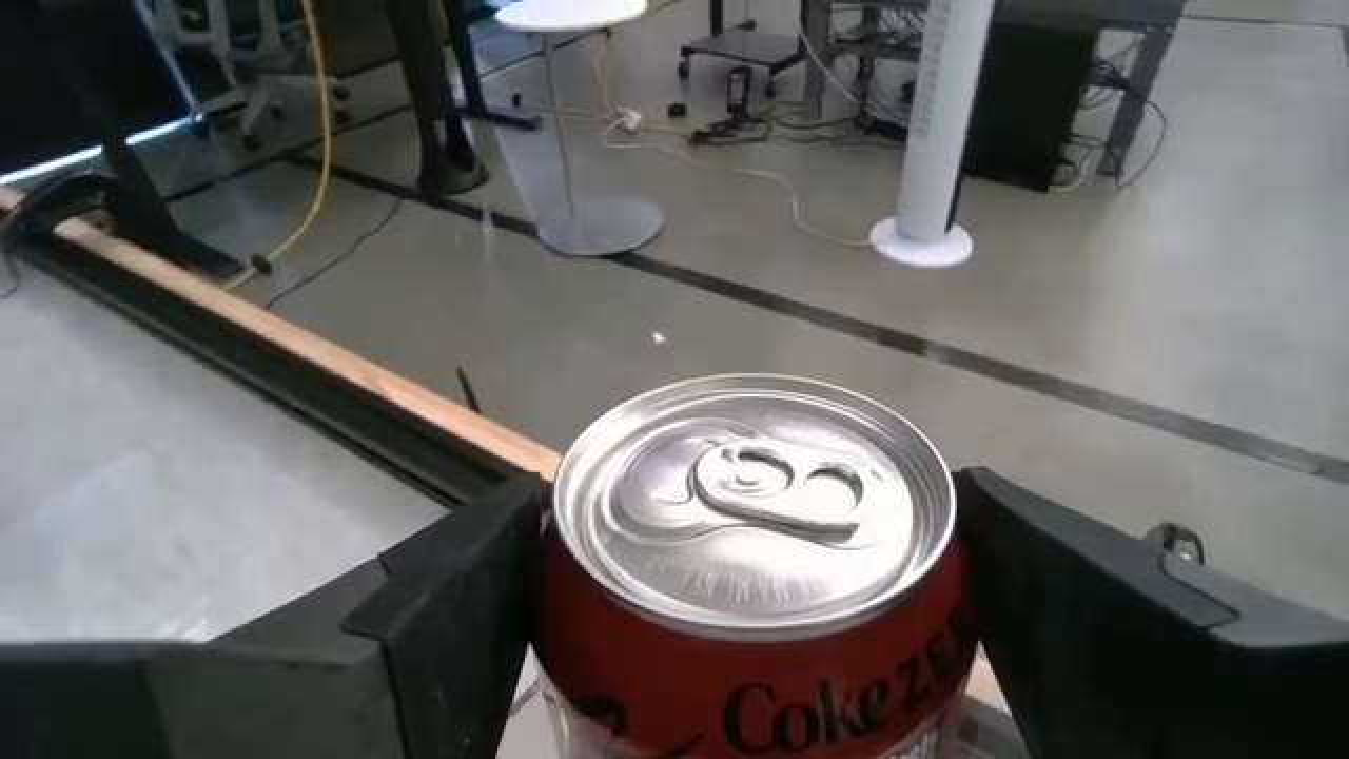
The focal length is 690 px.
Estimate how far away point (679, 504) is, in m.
0.085
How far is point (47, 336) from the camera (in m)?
0.368
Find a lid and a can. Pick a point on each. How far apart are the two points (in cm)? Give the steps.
Lid: pixel (755, 496), depth ≈ 8.3 cm
Can: pixel (751, 633), depth ≈ 7.0 cm
Difference in the image plane ≈ 1.2 cm
Depth difference = 8.3 - 7.0 = 1.3 cm
Straight-line distance = √(difference in the image plane² + depth difference²) = √(1.2² + 1.3²) = 1.8 cm
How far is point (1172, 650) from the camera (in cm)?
6.1
